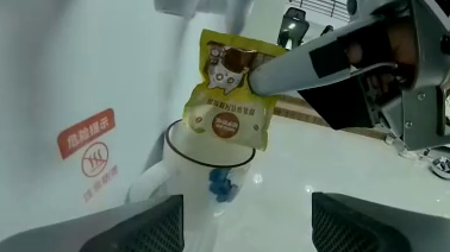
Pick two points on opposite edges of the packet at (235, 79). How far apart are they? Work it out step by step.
Actual size ≈ 8.8 cm
Opposite edges: (222, 138), (245, 39)
Apparent size = √((245 − 222)² + (138 − 39)²) = 102 px
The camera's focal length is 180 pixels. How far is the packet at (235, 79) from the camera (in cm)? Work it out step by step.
Distance from the camera = focal length × actual size / apparent size = 180 × 8.8 / 102 = 15.5 cm
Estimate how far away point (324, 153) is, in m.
1.444
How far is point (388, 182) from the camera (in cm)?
121.2
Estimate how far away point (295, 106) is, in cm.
228.7
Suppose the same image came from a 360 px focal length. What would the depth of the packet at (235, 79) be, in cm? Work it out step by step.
Distance from the camera = focal length × actual size / apparent size = 360 × 8.8 / 102 = 31.1 cm
